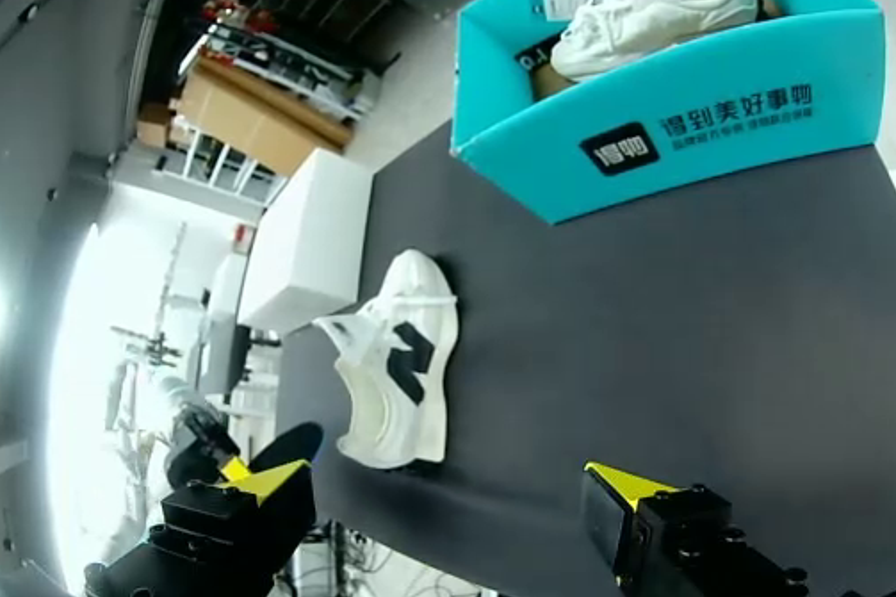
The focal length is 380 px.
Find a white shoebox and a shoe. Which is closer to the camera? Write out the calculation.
White shoebox: at (301, 277), depth ≈ 60.6 cm
Shoe: at (398, 343), depth ≈ 44.4 cm
Depths: 44.4 < 60.6
Answer: shoe
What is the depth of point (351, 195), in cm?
70.5
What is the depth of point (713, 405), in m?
0.248
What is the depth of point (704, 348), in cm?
26.2
